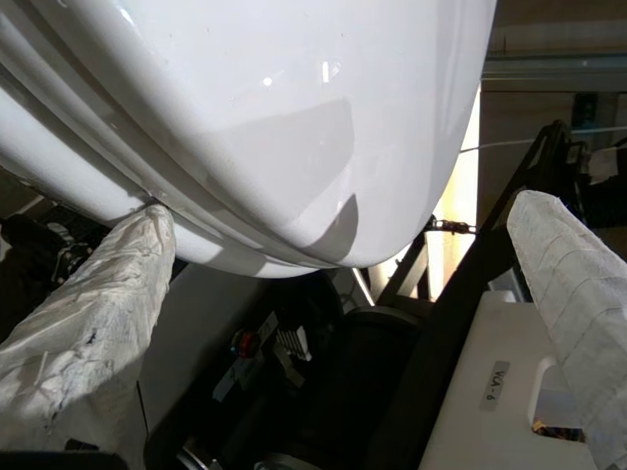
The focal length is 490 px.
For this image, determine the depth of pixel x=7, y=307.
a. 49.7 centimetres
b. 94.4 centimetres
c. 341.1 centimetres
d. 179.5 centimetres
a
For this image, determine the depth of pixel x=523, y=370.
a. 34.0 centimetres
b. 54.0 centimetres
a
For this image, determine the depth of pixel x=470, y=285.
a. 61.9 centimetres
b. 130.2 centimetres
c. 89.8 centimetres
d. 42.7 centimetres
d
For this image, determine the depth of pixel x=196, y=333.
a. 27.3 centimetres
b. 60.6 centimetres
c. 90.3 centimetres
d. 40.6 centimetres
d
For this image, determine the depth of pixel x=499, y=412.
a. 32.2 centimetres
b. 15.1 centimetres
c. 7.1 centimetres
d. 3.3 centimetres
a
